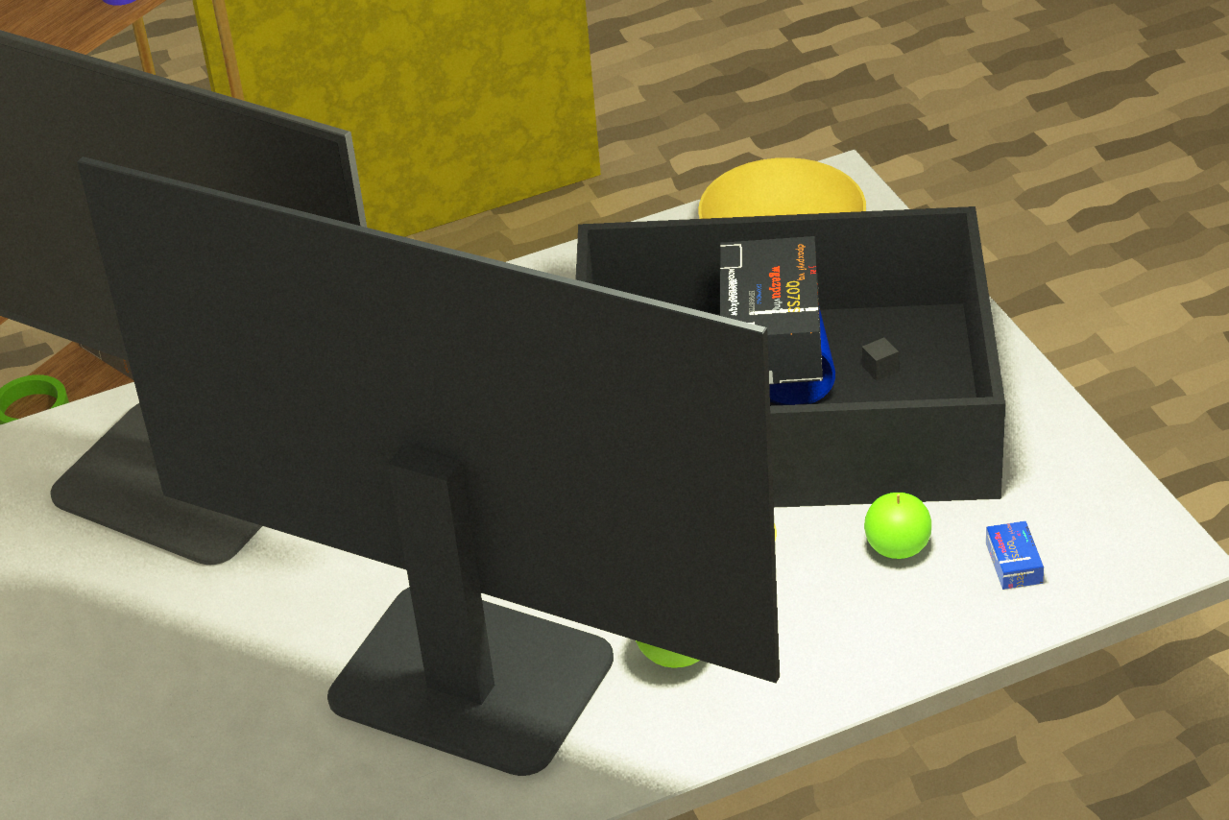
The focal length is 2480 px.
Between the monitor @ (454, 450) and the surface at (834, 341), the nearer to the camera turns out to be the monitor @ (454, 450).
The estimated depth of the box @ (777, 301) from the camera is 7.8ft.
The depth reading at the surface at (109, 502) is 7.9ft.
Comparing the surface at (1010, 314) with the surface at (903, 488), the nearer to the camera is the surface at (903, 488).
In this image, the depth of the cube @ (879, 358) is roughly 8.1ft.
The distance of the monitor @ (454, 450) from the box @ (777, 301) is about 1.5ft.
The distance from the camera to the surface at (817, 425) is 7.5ft.
